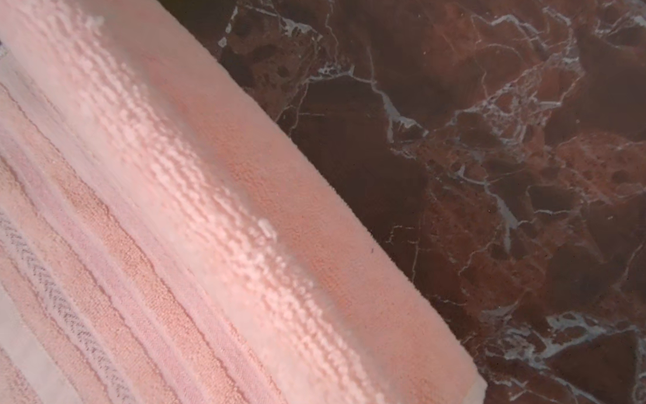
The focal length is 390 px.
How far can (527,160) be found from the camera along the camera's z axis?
211mm

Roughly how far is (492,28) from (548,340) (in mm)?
174

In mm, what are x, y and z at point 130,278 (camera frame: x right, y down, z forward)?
(-105, 42, 239)

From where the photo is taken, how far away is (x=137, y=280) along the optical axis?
238 mm

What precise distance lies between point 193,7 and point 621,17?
26.6 centimetres

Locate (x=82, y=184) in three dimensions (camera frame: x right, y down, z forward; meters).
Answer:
(-0.139, -0.007, 0.264)

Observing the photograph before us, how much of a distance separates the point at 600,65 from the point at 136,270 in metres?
0.287

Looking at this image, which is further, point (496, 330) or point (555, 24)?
point (555, 24)

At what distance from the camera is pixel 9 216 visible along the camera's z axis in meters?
0.269

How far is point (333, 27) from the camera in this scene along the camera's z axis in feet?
0.864

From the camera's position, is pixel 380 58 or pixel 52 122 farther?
pixel 52 122

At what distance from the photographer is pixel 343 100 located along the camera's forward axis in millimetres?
248

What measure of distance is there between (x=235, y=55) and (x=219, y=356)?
172 millimetres

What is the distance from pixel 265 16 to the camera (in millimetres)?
277

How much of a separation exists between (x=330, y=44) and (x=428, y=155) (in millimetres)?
92

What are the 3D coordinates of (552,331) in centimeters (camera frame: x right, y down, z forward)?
(11.9, 6.3, 18.3)

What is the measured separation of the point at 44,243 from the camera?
0.259 meters

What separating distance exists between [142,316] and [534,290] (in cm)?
21.3

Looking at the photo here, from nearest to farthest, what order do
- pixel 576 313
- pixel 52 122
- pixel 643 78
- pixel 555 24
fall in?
pixel 576 313, pixel 643 78, pixel 555 24, pixel 52 122

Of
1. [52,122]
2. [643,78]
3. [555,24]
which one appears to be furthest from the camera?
[52,122]

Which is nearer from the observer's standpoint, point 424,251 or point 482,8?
point 424,251

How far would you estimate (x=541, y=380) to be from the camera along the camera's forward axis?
17.8 cm

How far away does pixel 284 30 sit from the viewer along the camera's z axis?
0.888 feet
